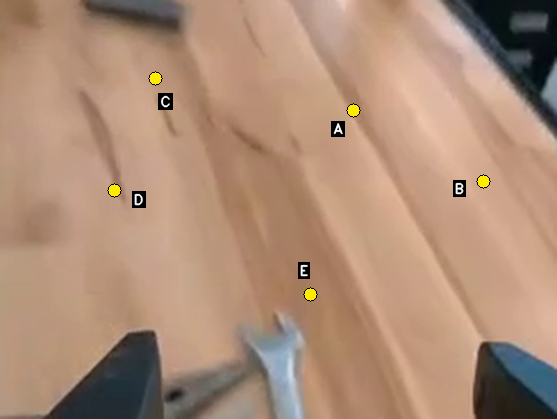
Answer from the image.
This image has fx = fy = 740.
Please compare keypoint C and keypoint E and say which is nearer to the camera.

keypoint E

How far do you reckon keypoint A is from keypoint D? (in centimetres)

17.1

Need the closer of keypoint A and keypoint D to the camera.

keypoint D

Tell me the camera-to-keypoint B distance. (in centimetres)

44.2

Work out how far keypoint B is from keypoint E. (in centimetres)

15.5

